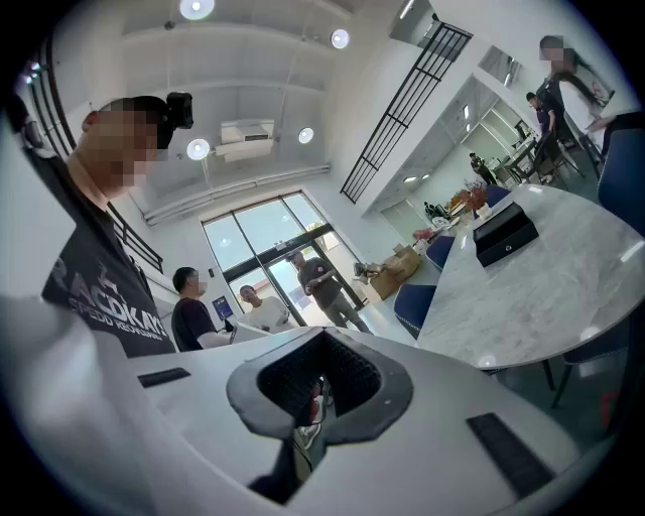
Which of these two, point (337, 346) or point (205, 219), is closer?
point (337, 346)

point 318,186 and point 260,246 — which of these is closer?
point 260,246

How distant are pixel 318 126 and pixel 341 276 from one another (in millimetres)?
4811

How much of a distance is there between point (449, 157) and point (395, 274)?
15.209 ft

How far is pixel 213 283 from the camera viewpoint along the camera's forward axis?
114.27 inches

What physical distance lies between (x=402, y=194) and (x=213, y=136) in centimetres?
647.5

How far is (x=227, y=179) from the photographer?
11.974ft

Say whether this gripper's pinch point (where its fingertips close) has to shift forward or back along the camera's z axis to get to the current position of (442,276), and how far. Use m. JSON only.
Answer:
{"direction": "forward", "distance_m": 0.530}

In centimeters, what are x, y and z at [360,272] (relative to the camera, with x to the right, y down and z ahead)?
(94.7, 49.5, 380.2)

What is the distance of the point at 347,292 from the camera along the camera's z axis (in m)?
4.016

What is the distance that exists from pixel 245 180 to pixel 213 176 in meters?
0.962

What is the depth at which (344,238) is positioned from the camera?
462.1cm

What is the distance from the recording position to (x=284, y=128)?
3588mm

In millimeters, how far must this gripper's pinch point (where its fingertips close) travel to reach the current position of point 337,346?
25

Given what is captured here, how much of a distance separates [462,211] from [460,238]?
2526 millimetres

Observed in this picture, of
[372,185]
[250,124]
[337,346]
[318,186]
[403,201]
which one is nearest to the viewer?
[337,346]

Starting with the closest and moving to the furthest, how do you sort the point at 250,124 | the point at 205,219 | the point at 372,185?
the point at 250,124
the point at 205,219
the point at 372,185

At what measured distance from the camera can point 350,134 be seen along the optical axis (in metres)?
3.913

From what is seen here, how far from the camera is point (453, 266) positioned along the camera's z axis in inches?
24.62

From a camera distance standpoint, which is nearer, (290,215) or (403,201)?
(290,215)

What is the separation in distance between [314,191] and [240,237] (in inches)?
110.46

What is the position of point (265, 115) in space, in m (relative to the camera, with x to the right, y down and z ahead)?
(-1.466, -3.514, 2.960)

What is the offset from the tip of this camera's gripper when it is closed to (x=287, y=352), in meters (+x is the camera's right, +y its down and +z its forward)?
(-0.012, 0.001, -0.033)

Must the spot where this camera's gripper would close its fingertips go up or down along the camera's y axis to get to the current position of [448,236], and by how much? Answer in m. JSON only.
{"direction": "up", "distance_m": 0.180}

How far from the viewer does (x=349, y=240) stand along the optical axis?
14.773 feet

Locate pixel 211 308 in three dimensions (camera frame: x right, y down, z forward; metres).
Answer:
(-2.338, 1.166, 2.667)

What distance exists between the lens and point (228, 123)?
251.7 cm
